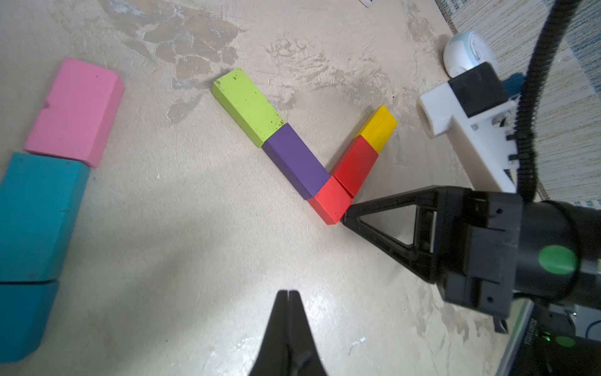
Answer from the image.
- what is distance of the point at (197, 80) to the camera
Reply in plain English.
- The depth is 0.182 m.
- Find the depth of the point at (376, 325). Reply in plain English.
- Looks like 0.193 m.
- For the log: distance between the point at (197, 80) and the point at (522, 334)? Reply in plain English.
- The distance is about 0.483 m.
